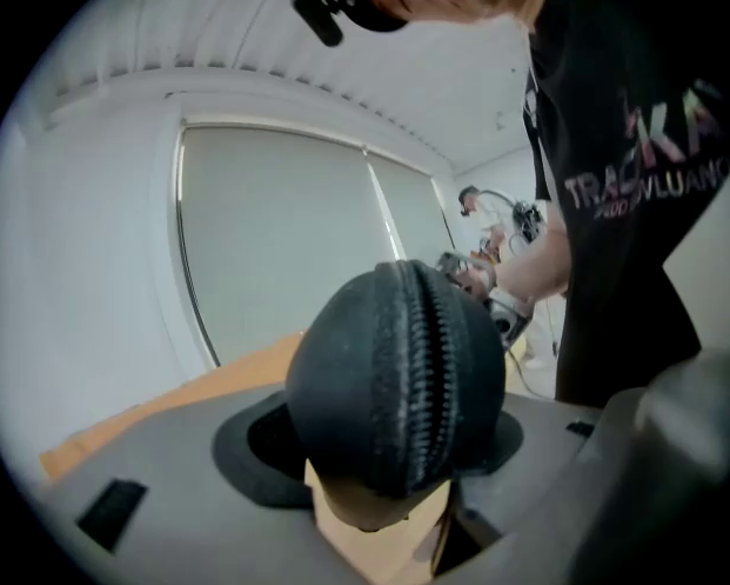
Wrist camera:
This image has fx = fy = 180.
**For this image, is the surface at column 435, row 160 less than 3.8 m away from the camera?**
Yes.

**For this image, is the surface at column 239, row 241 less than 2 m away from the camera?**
Yes.

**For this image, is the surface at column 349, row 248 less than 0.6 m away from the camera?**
No.

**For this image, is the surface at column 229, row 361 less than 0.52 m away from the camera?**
No.

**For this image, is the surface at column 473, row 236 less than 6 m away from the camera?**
Yes.

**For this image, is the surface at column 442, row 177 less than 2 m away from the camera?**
No.

